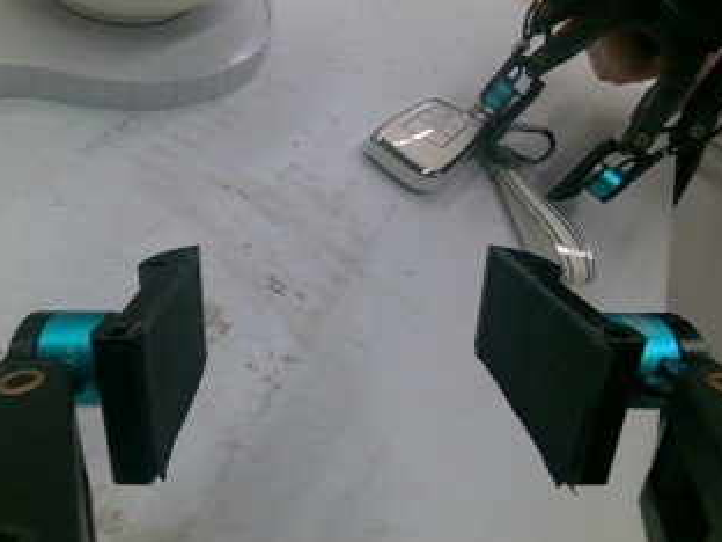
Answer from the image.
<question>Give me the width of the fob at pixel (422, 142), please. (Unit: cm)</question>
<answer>3.7cm, roughly.</answer>
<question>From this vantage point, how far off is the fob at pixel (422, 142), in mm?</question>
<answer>Roughly 249mm from the viewpoint.</answer>
